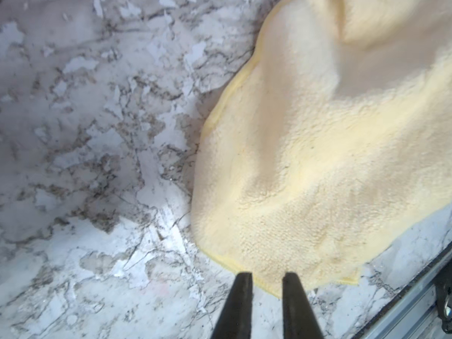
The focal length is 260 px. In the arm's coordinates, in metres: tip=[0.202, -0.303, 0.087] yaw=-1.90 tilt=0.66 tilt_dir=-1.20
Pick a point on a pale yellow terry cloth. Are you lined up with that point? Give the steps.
Pale yellow terry cloth: pixel (338, 130)
Going straight down, the gripper lands at: (211, 227)
Gap right in the image ≈ 0.061 m
Gap up in the image ≈ 0.050 m
Image right, in the arm's axes = (cos(yaw), sin(yaw)) = (cos(-1.90), sin(-1.90)) = (-0.323, -0.946)
Image up, in the arm's axes = (-sin(yaw), cos(yaw)) = (0.946, -0.323)
Move = gap right × image right + gap up × image up = 0.061 × (-0.323, -0.946) + 0.050 × (0.946, -0.323) = (0.028, -0.074) m
Goal = tip + move = (0.202, -0.303) + (0.028, -0.074) = (0.230, -0.377) m
Length of the move = √(0.028² + (-0.074)²) = 0.079 m
Lined up (within 0.02 m)? 0.079 ≥ 0.02, so no
